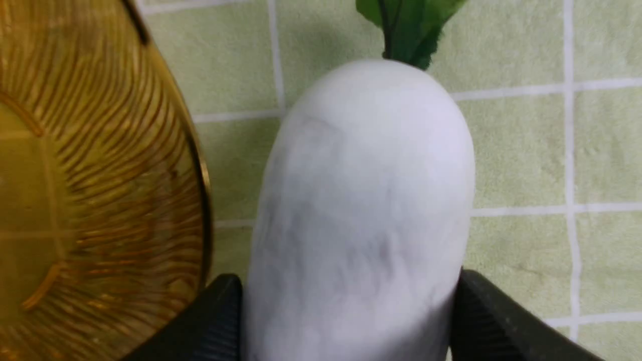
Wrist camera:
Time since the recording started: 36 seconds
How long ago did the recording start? 36 seconds
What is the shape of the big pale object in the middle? Long with a rounded end
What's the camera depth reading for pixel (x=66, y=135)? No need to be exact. 18 cm
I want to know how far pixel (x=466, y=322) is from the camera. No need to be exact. 10 cm
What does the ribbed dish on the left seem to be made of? It seems to be made of see-through glass or plastic.
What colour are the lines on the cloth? White
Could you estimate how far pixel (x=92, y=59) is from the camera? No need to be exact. 17 cm
